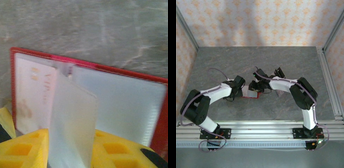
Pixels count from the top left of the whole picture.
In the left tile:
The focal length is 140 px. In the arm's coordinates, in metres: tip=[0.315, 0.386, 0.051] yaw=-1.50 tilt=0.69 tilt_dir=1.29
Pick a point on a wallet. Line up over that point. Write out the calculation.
Wallet: at (165, 119)
Going straight down, the gripper lands at: (72, 130)
Gap right in the picture ≈ 0.052 m
Gap up in the picture ≈ 0.015 m
Picture right, in the arm's axes = (cos(yaw), sin(yaw)) = (cos(-1.50), sin(-1.50)) = (0.071, -0.997)
Picture up, in the arm's axes = (-sin(yaw), cos(yaw)) = (0.997, 0.071)
Move = gap right × picture right + gap up × picture up = 0.052 × (0.071, -0.997) + 0.015 × (0.997, 0.071) = (0.019, -0.051) m
Target = tip + move = (0.315, 0.386) + (0.019, -0.051) = (0.334, 0.335) m
Length of the move = √(0.019² + (-0.051)²) = 0.054 m
Lined up already (within 0.02 m)? 0.054 ≥ 0.02, so no
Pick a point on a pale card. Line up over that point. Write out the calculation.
Pale card: at (73, 115)
Going straight down, the gripper lands at: (72, 130)
Gap right in the picture ≈ 0.001 m
Gap up in the picture ≈ 0.011 m
Picture right, in the arm's axes = (cos(yaw), sin(yaw)) = (cos(-1.50), sin(-1.50)) = (0.071, -0.997)
Picture up, in the arm's axes = (-sin(yaw), cos(yaw)) = (0.997, 0.071)
Move = gap right × picture right + gap up × picture up = 0.001 × (0.071, -0.997) + 0.011 × (0.997, 0.071) = (0.011, 0.000) m
Target = tip + move = (0.315, 0.386) + (0.011, 0.000) = (0.326, 0.386) m
Length of the move = √(0.011² + 0.000²) = 0.011 m
Lined up already (within 0.02 m)? 0.011 < 0.02, so yes
